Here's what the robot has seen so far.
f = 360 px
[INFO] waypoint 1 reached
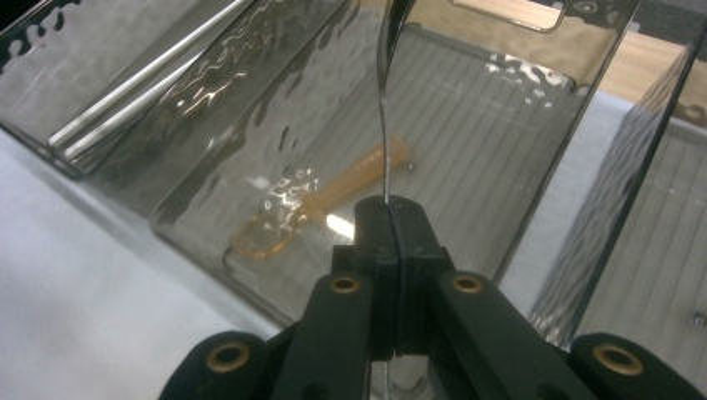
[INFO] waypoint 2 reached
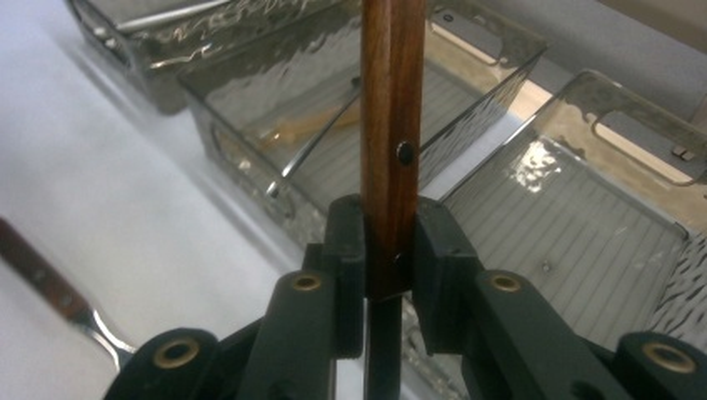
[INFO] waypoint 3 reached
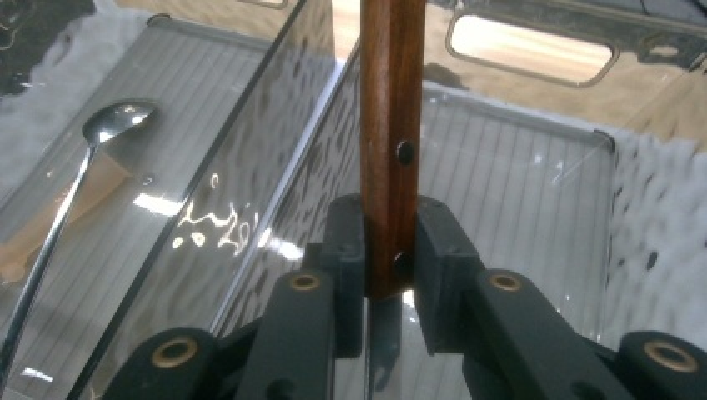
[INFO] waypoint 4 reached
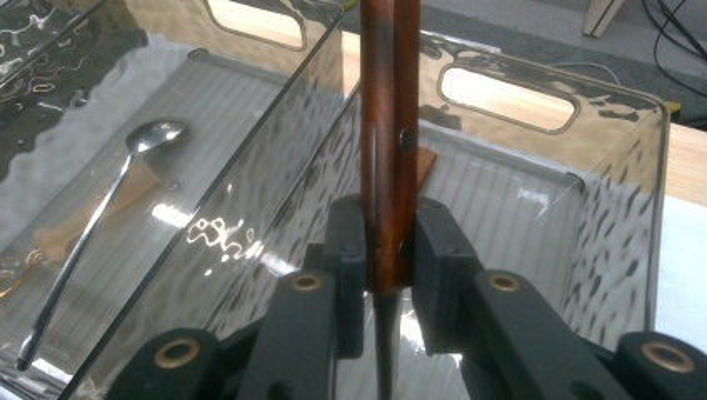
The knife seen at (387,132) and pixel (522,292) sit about 4cm from each other.
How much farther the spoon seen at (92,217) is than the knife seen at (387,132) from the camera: 13cm.
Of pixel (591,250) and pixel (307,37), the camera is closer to pixel (591,250).
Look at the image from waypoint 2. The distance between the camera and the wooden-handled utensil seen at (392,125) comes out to 7cm.
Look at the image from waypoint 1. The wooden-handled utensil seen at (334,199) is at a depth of 24cm.
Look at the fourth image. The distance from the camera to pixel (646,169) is 18cm.
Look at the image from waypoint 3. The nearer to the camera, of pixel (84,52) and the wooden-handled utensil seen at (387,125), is the wooden-handled utensil seen at (387,125).
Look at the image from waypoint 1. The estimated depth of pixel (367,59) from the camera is 29cm.
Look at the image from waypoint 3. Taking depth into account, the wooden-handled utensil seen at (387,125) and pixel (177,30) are 25cm apart.
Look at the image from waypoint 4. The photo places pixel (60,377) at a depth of 20cm.
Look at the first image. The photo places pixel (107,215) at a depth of 27cm.
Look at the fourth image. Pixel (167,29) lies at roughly 29cm from the camera.
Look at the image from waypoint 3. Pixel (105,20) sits 24cm from the camera.
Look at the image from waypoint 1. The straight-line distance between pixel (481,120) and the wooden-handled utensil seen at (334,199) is 12cm.
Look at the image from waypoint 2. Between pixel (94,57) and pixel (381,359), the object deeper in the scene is pixel (94,57).
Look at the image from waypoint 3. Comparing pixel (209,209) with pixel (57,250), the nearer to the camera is pixel (209,209).
